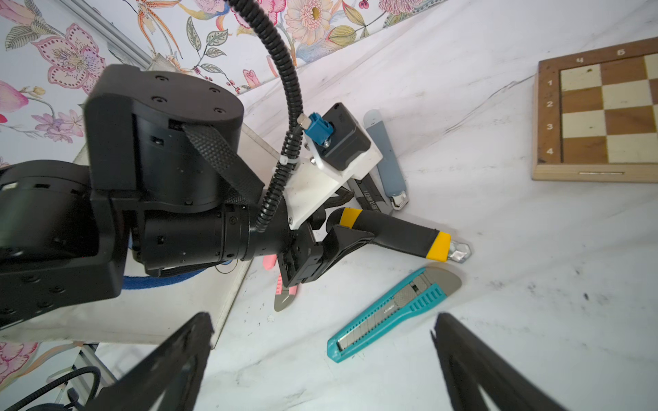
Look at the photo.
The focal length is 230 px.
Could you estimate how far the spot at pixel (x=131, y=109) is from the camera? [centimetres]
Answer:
Looks like 10.1 centimetres.
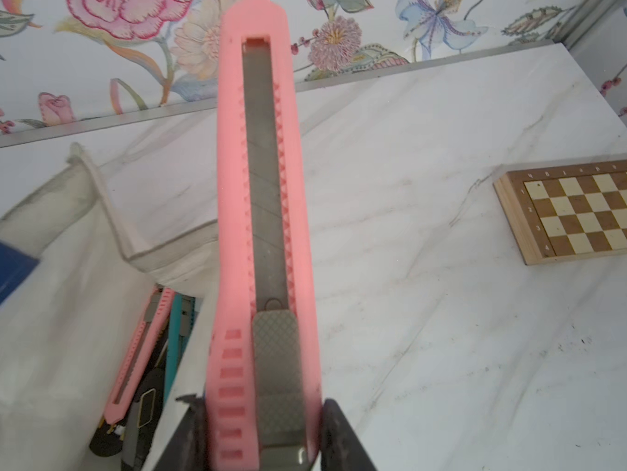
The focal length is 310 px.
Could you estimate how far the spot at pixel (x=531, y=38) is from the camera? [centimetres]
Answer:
Looks like 68.2 centimetres.
